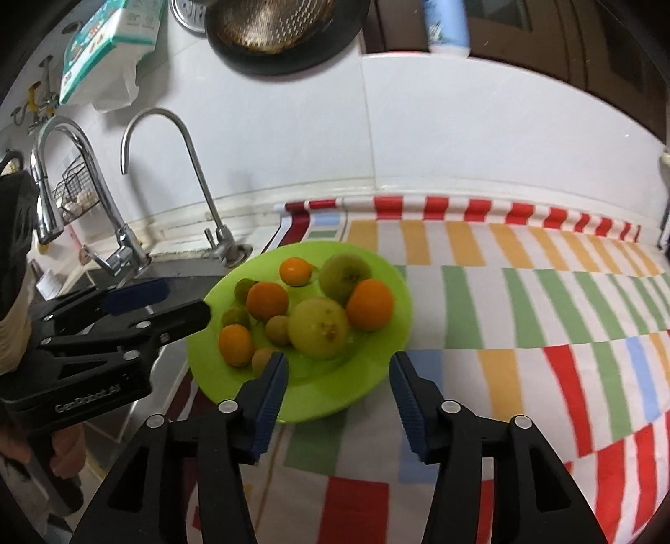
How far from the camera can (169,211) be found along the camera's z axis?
0.454 m

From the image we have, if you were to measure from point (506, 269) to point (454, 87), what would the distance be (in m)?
0.249

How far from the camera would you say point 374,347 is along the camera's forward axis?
0.660 ft

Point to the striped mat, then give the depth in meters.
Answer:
(524, 314), 0.211 meters

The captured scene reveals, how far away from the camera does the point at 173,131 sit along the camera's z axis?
328 mm

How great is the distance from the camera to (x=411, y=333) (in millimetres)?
221

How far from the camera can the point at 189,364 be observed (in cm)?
20.1

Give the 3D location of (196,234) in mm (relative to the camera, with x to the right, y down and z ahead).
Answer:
(-288, -107, 459)

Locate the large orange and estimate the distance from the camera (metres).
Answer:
[267,300], 0.231 metres

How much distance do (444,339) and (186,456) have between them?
0.207m

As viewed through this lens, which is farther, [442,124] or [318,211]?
[318,211]

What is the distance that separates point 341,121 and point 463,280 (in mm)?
264

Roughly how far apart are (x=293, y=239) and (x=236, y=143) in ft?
0.621

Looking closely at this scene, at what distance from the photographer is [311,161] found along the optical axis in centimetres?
35.5

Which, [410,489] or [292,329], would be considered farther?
[292,329]

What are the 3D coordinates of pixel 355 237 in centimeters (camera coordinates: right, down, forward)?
(2.3, -6.9, 35.3)

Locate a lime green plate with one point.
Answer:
(377, 368)

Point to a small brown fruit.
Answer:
[263, 358]

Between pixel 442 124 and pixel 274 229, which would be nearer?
pixel 442 124

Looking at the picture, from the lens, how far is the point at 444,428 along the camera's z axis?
0.068 metres

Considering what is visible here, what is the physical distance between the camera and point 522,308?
217mm
